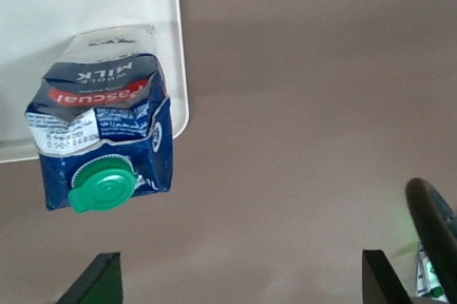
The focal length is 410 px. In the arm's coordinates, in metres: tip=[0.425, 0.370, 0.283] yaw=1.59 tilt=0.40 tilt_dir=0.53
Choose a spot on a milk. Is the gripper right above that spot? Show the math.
Milk: pixel (103, 132)
Going straight down, the gripper lands at: (196, 43)
Error right in the picture ≈ -0.060 m
Error up in the picture ≈ 0.021 m, after correcting for the viewing angle (in raw pixels, the point is below the landing spot)
Picture right, in the arm's axes = (cos(yaw), sin(yaw)) = (cos(1.59), sin(1.59)) = (-0.019, 1.000)
Picture up, in the arm's axes = (-sin(yaw), cos(yaw)) = (-1.000, -0.019)
Move = error right * picture right + error up * picture up = -0.060 * (-0.019, 1.000) + 0.021 * (-1.000, -0.019) = (-0.020, -0.060) m
New position = tip + move = (0.425, 0.370) + (-0.020, -0.060) = (0.405, 0.310) m
Distance to move = sqrt((-0.020)^2 + (-0.060)^2) = 0.063 m
Lined up (within 0.02 m)? 0.063 >= 0.02, so no
